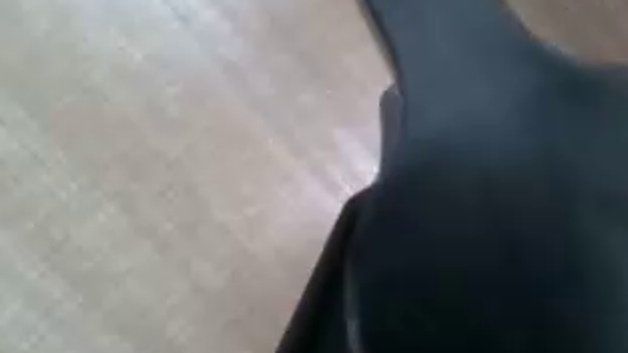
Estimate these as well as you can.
What's the depth of the spot at pixel column 111, row 139 in this frame? (Unit: centimetres)
Answer: 17.5cm
The spot at pixel column 9, row 35 — depth? (Unit: centimetres)
Answer: 17.8cm
Find the depth of the spot at pixel column 584, row 27. (Unit: centimetres)
Answer: 18.9cm
